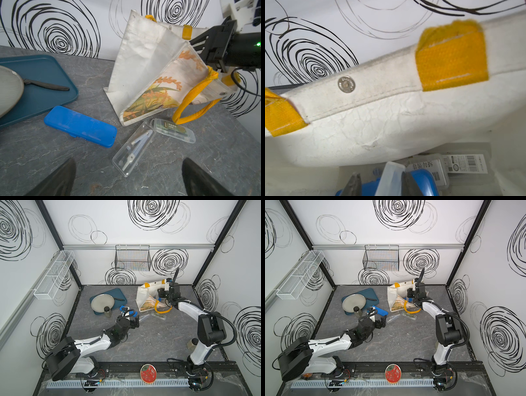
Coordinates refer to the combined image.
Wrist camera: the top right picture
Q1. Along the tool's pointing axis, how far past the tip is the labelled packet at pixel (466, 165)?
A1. Approx. 8.6 centimetres.

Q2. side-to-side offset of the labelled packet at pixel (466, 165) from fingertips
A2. Something like 12.3 centimetres to the right.

